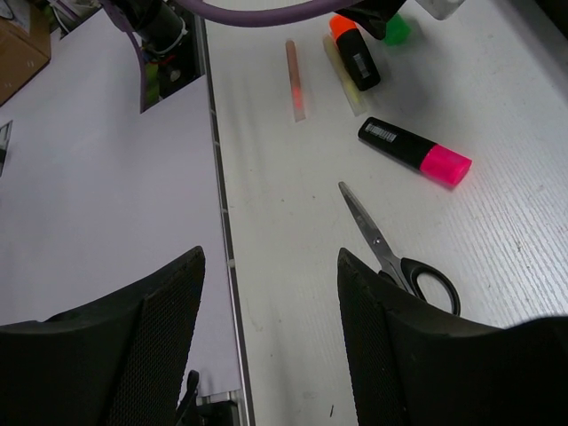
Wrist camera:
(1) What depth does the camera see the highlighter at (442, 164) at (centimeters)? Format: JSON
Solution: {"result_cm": 28.8}
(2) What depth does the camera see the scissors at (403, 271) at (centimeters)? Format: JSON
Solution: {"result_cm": 28.5}
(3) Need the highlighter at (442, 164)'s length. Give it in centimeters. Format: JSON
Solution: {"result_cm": 10.3}
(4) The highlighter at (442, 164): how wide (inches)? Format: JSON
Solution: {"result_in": 1.1}
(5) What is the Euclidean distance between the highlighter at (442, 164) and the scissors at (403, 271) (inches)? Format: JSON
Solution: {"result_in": 3.7}
